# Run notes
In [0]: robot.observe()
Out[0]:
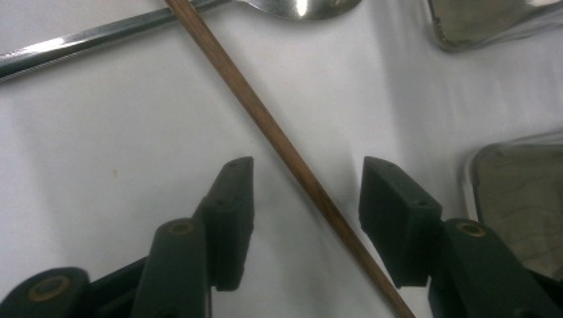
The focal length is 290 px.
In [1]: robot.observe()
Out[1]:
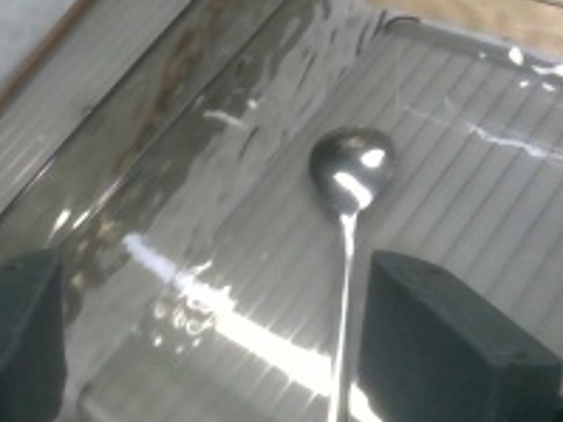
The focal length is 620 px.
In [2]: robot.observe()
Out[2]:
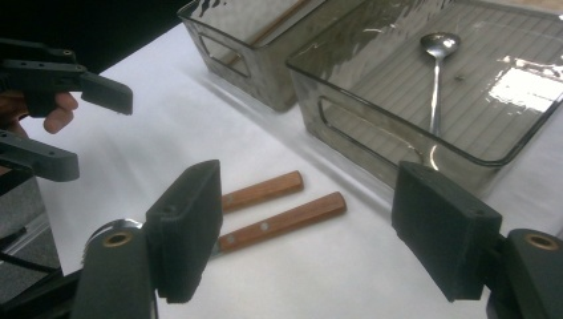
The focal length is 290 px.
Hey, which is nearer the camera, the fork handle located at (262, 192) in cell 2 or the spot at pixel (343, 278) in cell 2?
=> The spot at pixel (343, 278) in cell 2.
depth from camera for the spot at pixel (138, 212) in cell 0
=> ~0.109 metres.
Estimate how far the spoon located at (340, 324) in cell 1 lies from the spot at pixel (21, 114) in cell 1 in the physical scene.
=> ~0.219 metres.
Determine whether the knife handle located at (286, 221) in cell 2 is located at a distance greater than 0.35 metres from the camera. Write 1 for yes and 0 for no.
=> 0
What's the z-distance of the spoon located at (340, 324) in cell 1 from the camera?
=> ~0.254 metres.
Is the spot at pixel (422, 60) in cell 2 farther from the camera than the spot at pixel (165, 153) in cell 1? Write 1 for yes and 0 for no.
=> 1
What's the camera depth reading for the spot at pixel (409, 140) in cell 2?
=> ~0.162 metres.
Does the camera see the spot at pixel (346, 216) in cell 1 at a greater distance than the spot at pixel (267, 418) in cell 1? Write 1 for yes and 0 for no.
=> 1
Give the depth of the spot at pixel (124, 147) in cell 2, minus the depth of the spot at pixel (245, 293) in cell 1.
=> 0.057 metres.
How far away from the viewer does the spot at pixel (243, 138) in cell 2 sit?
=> ~0.286 metres.
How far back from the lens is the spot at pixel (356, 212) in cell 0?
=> ~0.116 metres.
